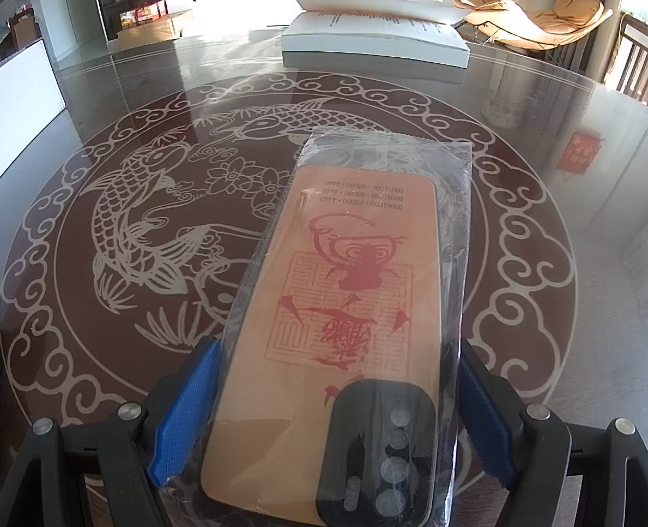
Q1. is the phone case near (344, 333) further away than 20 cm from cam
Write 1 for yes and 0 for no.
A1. 0

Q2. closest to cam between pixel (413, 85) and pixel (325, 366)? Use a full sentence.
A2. Between pixel (413, 85) and pixel (325, 366), the one more in the foreground is pixel (325, 366).

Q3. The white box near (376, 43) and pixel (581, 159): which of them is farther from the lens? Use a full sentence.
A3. As for the white box near (376, 43) and pixel (581, 159), the farther away is the white box near (376, 43).

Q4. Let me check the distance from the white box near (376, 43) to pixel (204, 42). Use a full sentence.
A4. From the white box near (376, 43) to pixel (204, 42) it is 25.1 cm.

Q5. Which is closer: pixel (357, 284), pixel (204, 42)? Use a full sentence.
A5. Looking at pixel (357, 284) and pixel (204, 42), the camera sits closer to pixel (357, 284).

